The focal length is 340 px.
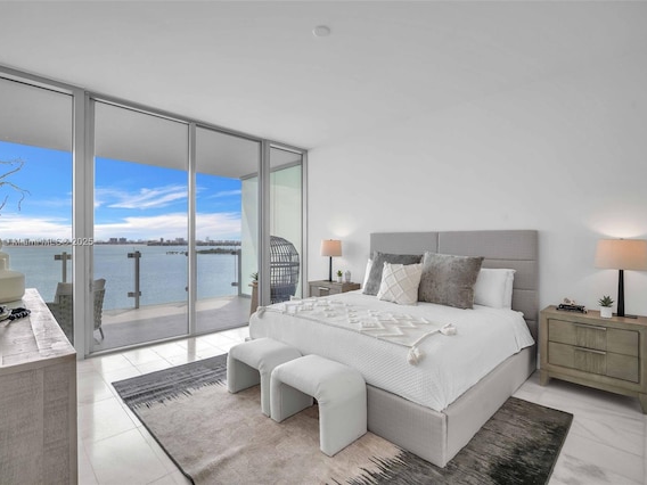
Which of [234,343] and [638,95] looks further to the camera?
[234,343]

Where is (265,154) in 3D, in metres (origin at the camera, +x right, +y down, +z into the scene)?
(-0.89, -1.36, 5.15)

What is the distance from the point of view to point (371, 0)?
222 cm

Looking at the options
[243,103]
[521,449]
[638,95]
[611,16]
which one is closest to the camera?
[521,449]

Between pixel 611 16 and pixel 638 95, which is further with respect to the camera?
pixel 638 95

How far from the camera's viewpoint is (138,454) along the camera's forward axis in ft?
6.46

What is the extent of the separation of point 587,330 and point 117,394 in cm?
383

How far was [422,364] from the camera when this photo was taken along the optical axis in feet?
6.48

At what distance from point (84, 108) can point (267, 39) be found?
2204 mm

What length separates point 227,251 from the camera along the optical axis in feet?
15.7

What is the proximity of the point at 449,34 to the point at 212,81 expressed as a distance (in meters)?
2.14

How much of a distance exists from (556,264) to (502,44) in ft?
6.64

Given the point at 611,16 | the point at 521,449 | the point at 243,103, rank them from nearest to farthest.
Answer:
1. the point at 521,449
2. the point at 611,16
3. the point at 243,103

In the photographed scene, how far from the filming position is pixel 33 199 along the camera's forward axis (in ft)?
10.7

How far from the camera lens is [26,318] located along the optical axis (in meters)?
1.34

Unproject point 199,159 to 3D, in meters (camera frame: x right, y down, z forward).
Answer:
(-1.65, -1.10, 4.43)

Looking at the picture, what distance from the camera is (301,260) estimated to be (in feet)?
18.8

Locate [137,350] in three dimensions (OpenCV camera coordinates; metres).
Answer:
(-2.13, 1.23, 3.77)

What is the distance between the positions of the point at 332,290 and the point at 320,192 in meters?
1.70

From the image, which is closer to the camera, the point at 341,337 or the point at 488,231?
the point at 341,337

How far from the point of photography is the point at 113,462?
189 cm

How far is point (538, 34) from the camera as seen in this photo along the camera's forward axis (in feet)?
8.57

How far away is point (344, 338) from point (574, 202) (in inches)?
100
